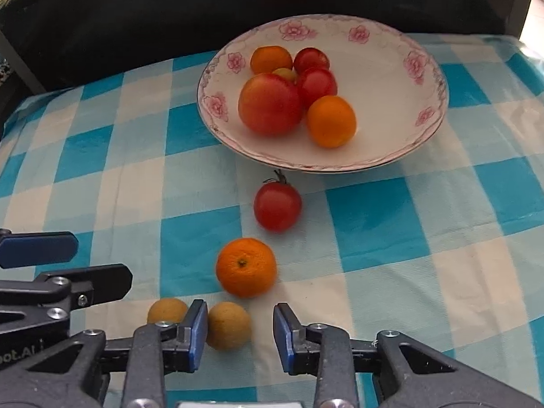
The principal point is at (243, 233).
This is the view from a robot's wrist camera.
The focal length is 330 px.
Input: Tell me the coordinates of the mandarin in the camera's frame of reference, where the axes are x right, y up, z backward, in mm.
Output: (4, -17, -166)
